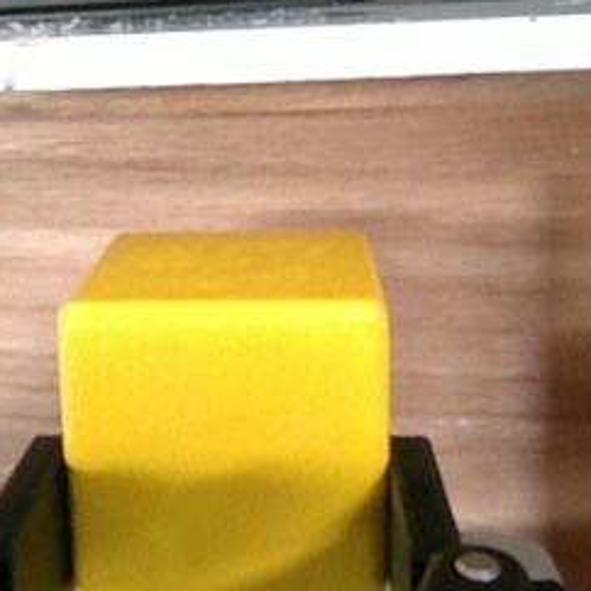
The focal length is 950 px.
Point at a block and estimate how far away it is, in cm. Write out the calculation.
Position in the image: (225, 357)
Edge pixels: (65, 422), (387, 418)
Size in the image = sqrt((387 - 65)^2 + (422 - 418)^2) = 322 px
Real size ≈ 4.7 cm
Depth = focal length * real size / size in the image = 950 * 4.7 / 322 = 13.9 cm
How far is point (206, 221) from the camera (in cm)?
23.4
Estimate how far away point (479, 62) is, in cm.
15.3
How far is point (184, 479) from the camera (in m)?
0.14
